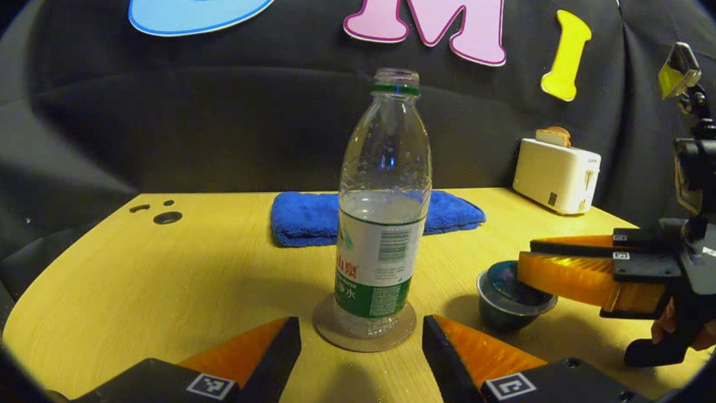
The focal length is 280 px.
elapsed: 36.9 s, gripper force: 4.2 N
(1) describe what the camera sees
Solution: A clear plastic bottle stands on a round coaster on a yellow wooden table, with a folded blue towel and a white toaster behind it, a small dark cup and another orange gripper to the right, and colorful letters on a black backdrop.
(2) Let me know the depth of the bottle at <382, 211>. In centimeters, please. Number only.
Solution: 15.6
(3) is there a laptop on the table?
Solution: No, there's no laptop on the table.
(4) From where the camera stands, is the point at <161, 116> or the point at <511, 300> closer?
Solution: point at <511, 300>
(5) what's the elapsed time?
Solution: The elapsed time is 36.9 s.
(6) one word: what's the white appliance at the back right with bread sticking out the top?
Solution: Toaster
